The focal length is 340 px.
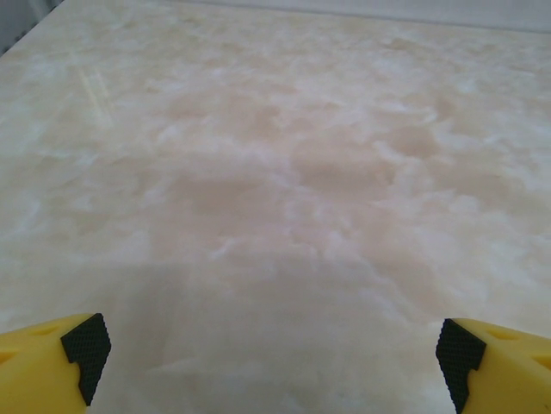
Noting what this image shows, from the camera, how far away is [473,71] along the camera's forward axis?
1.024 feet

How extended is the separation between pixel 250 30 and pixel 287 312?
29.4cm

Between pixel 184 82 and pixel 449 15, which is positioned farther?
pixel 449 15

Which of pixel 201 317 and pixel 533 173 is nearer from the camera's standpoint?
pixel 201 317

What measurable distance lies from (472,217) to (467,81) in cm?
16.0

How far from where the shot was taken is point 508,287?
0.591 feet

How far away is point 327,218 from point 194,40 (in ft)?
0.776

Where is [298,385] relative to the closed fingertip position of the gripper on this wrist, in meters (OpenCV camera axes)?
(0.012, 0.043, 0.054)

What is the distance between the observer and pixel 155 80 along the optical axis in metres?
0.285

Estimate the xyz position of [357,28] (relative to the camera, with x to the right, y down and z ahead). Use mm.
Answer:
(93, -191, 354)

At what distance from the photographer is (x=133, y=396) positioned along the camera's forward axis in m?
0.143

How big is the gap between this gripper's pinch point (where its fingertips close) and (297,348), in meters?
0.072

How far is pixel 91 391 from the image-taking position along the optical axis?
0.291ft

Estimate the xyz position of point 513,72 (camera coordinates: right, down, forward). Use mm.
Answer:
(228, -128, 313)

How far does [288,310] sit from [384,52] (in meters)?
0.277

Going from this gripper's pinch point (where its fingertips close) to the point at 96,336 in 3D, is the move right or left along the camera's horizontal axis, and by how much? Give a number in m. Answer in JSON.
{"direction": "left", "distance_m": 0.047}

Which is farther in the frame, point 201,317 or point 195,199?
point 195,199

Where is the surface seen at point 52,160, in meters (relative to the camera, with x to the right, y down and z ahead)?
(-0.146, -0.033, 0.225)

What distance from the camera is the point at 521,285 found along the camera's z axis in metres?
0.181

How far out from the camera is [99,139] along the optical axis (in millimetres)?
239

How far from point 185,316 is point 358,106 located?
8.11 inches

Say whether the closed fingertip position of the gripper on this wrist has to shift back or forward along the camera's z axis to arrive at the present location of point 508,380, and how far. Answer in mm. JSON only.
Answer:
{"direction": "back", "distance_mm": 25}

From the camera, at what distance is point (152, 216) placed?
20.0cm

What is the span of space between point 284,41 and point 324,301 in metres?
0.266

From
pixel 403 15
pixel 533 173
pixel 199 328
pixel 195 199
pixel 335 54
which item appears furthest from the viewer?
pixel 403 15

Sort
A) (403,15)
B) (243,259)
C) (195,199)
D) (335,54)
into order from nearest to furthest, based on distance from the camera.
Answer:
(243,259) → (195,199) → (335,54) → (403,15)

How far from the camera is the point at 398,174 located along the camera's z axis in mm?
228
